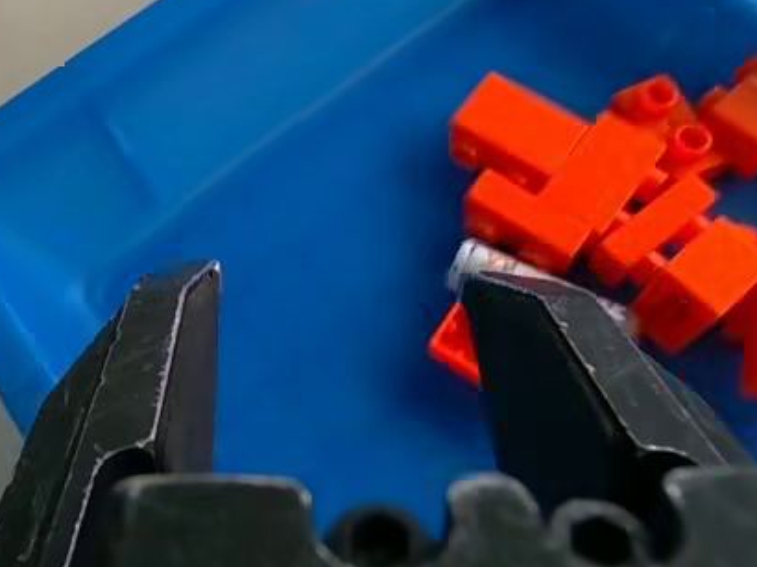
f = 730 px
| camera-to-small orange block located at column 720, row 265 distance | 15.3 centimetres |
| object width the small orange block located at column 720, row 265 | 1.5 centimetres |
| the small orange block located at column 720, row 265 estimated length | 3.2 centimetres |
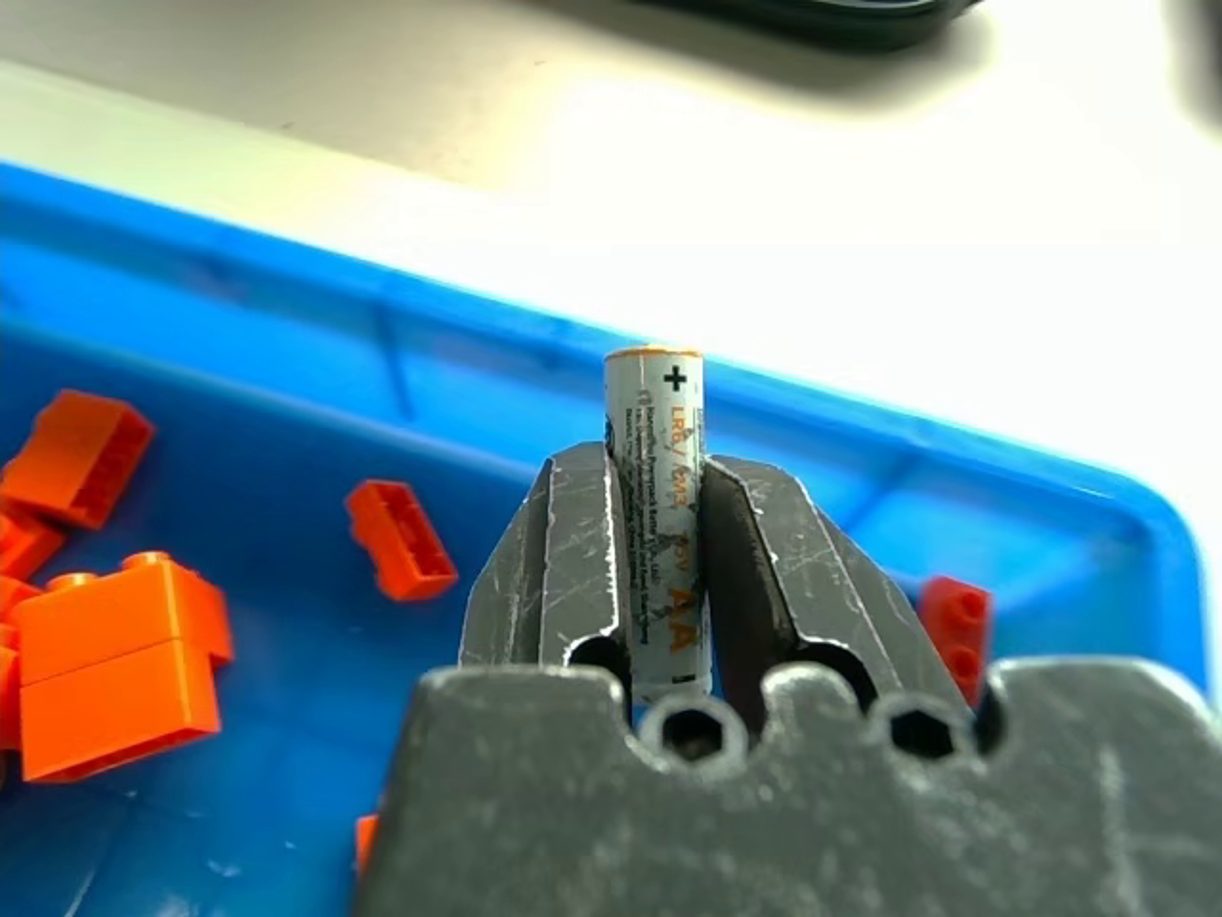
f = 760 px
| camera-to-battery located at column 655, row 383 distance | 9.2 centimetres |
